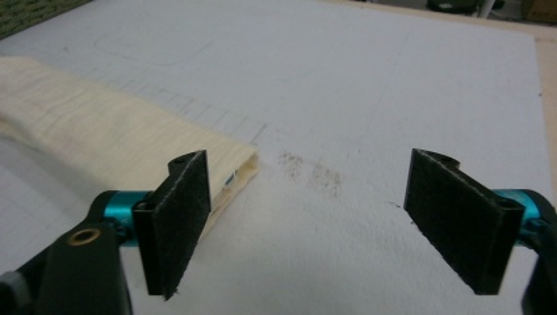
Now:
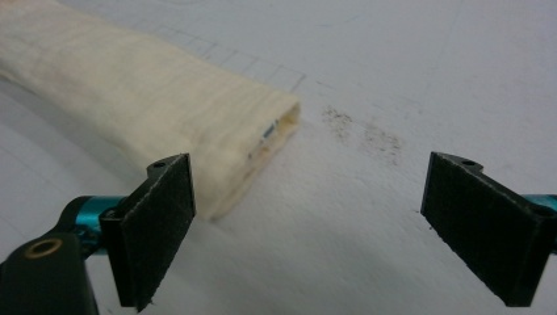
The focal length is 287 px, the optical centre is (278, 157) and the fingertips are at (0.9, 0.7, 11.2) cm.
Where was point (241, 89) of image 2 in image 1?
[209, 142]
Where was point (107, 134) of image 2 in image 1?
[102, 184]
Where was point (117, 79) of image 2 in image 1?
[113, 139]
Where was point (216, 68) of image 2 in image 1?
[191, 126]
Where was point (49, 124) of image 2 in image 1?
[50, 176]
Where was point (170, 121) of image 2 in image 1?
[154, 174]
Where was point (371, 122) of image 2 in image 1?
[318, 162]
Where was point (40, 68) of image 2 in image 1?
[51, 131]
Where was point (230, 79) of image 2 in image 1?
[202, 135]
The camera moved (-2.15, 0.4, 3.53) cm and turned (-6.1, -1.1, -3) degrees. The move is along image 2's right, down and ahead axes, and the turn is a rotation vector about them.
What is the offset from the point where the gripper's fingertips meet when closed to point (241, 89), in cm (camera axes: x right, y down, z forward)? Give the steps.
Same point in image 1: (209, 142)
Lens distortion: small
With the camera's turn undone = (209, 142) rotated by (6.1, 1.1, 3) degrees = (216, 108)
Disparity in x = 216 − 241 = -25 px
Pixels from centre = 216 − 278 = -62 px
Depth = (focal length × move right − pixels from centre × move ahead) / disparity = (287 × (-2.15) − (-62) × 3.53) / (-25) = (-617.05 − (-218.86)) / (-25) = -398.19 / (-25) = 15.9 cm
Right of the camera = (x − centre x) × depth / focal length = (241 − 278) × 15.9 / 287 = -2.0 cm
Down from the camera = (y − centre y) × depth / focal length = (89 − 157) × 15.9 / 287 = -3.8 cm
From the fingertips = (right, down, depth) − fingertips = (-2.0, -3.8, 15.9) − (0.9, 0.7, 11.2) = (-2.9, -4.5, 4.7) cm
Would the fingertips close on that exact spot? no
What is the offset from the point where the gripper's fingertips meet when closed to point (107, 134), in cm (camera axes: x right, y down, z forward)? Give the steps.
Same point in image 1: (102, 184)
Lens distortion: small
With the camera's turn undone = (102, 184) rotated by (6.1, 1.1, 3) degrees = (110, 144)
Disparity in y = 144 − 134 = 10 px
Pixels from centre = 144 − 157 = -13 px
Depth = (focal length × move down − pixels from centre × move ahead) / disparity = (287 × 0.4 − (-13) × 3.53) / 10 = (114.8 − (-45.89)) / 10 = 160.69 / 10 = 16.1 cm
Right of the camera = (x − centre x) × depth / focal length = (107 − 278) × 16.1 / 287 = -9.6 cm
Down from the camera = (y − centre y) × depth / focal length = (134 − 157) × 16.1 / 287 = -1.3 cm
From the fingertips = (right, down, depth) − fingertips = (-9.6, -1.3, 16.1) − (0.9, 0.7, 11.2) = (-10.5, -2.0, 4.9) cm
Would the fingertips close on that exact spot? no
